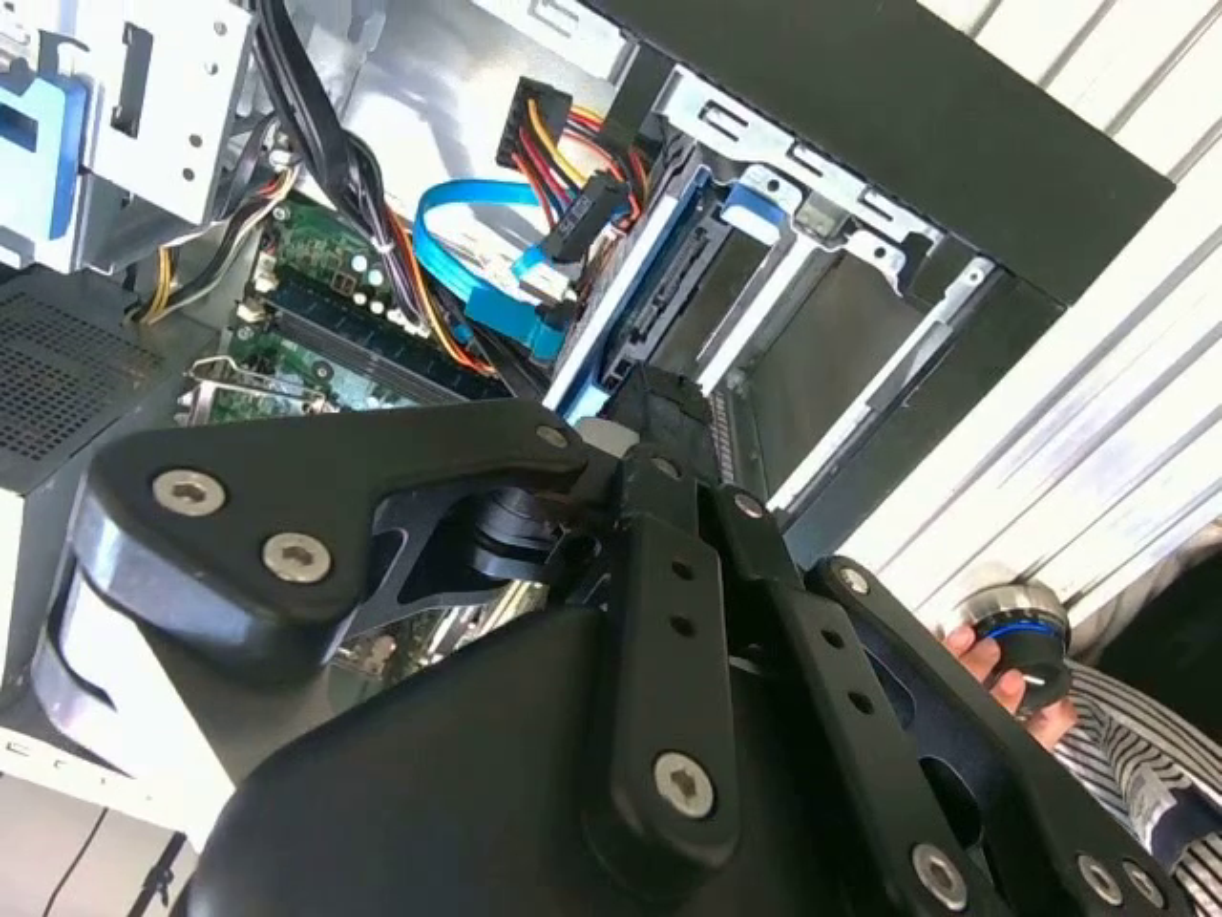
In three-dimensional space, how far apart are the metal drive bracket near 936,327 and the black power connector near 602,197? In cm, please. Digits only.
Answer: 10.1
